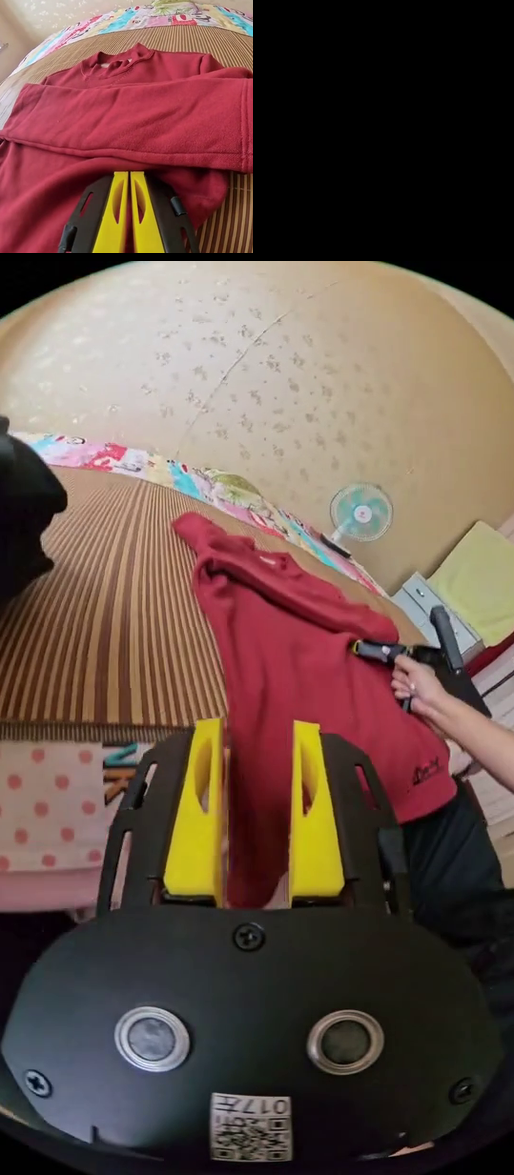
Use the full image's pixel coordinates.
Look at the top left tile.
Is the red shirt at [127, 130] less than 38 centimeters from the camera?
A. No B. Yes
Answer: B
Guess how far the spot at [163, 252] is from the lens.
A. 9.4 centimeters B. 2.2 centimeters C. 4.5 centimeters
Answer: C
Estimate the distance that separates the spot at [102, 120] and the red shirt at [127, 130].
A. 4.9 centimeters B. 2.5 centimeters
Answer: A
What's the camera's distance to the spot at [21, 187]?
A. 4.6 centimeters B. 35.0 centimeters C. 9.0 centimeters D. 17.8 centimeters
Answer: D
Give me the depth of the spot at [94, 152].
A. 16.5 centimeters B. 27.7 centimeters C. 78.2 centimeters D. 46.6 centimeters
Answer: A
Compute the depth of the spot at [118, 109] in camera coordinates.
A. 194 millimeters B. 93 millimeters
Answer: A
